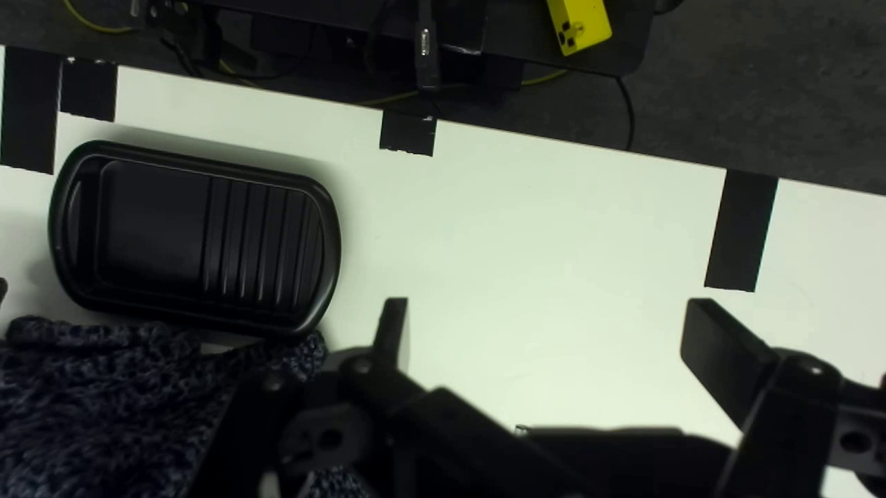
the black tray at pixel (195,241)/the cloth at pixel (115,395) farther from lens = black tray
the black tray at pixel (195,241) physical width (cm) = 15.3
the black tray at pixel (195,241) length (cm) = 25.7
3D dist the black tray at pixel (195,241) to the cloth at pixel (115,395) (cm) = 15.2
